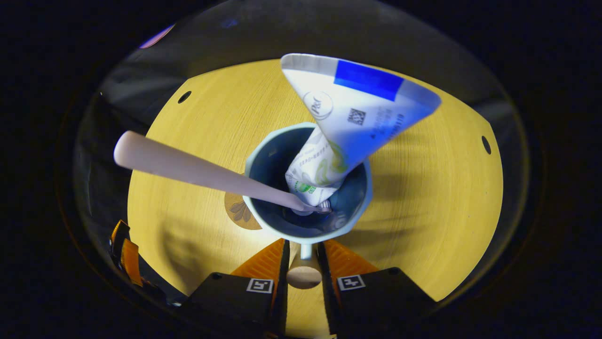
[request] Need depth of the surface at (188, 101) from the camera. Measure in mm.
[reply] 289 mm.
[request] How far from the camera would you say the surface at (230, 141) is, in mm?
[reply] 222 mm.
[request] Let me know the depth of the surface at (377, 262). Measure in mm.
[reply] 148 mm.
